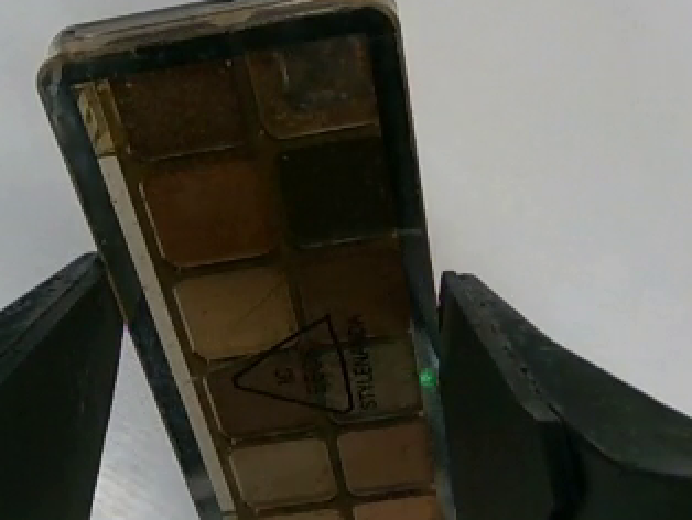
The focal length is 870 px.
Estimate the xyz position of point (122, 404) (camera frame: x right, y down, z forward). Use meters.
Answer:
(-0.068, 0.043, 0.263)

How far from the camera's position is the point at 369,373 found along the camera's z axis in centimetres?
16.1

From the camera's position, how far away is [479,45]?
0.894 ft

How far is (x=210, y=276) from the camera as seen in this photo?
148mm

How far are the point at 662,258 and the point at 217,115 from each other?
0.763ft

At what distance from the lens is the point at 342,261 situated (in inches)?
5.86

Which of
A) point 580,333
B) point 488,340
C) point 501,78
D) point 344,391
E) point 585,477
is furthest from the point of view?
point 580,333

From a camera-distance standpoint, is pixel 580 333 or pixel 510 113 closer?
pixel 510 113

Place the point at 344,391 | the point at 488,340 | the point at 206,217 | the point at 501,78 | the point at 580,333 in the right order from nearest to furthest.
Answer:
the point at 488,340 → the point at 206,217 → the point at 344,391 → the point at 501,78 → the point at 580,333

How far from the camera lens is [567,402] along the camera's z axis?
8.9cm

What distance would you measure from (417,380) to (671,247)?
0.635ft

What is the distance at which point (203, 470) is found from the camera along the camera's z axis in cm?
17.2

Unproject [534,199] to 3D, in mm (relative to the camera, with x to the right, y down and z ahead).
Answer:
(63, -21, 295)

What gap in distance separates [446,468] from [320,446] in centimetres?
2.5

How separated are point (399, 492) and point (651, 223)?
0.182 meters

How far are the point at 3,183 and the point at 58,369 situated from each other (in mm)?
141

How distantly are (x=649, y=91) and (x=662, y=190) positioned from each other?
0.121ft

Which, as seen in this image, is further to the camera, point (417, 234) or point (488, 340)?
point (417, 234)

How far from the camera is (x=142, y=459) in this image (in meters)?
0.270

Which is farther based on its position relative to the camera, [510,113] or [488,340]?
[510,113]

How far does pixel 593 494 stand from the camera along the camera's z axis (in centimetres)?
7.0

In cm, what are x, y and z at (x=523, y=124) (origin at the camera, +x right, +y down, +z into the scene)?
(5.8, -4.5, 28.6)

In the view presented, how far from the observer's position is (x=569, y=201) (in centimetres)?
30.0
